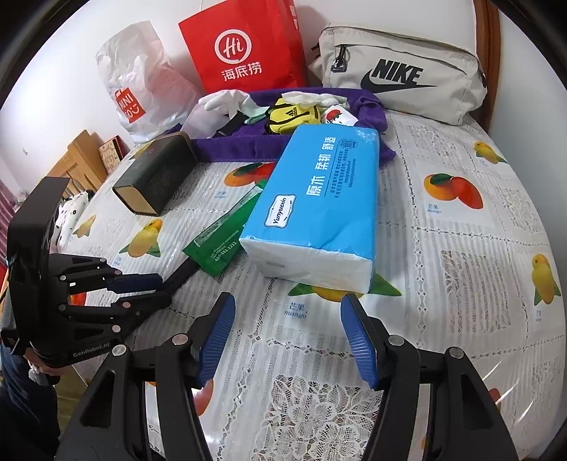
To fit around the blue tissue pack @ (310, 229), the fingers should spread 3.2 in.
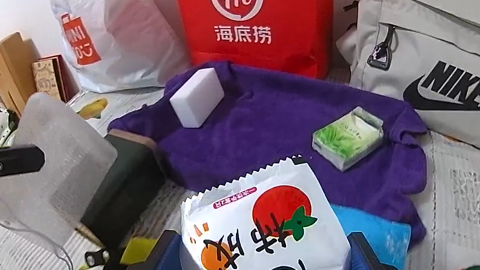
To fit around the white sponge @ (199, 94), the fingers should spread 2.2 in.
